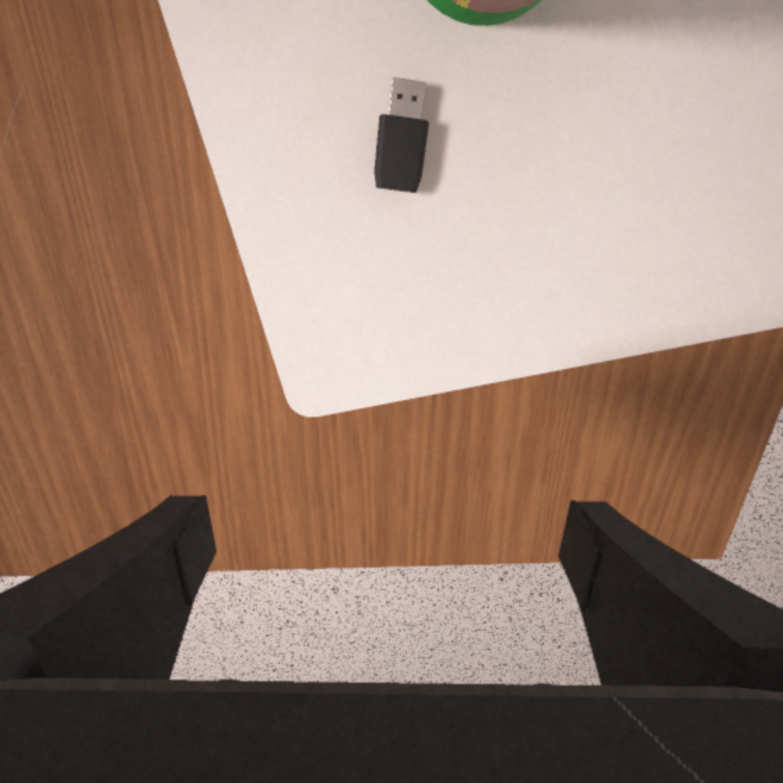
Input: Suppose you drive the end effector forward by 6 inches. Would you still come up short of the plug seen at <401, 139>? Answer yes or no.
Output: no
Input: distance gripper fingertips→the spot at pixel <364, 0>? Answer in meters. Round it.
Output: 0.18 meters
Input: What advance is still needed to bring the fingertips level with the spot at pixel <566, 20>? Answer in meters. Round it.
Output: 0.12 meters
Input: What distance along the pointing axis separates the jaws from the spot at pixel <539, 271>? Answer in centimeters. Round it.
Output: 12 centimeters
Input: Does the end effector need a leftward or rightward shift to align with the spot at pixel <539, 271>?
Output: right
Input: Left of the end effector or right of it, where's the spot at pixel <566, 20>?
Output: right
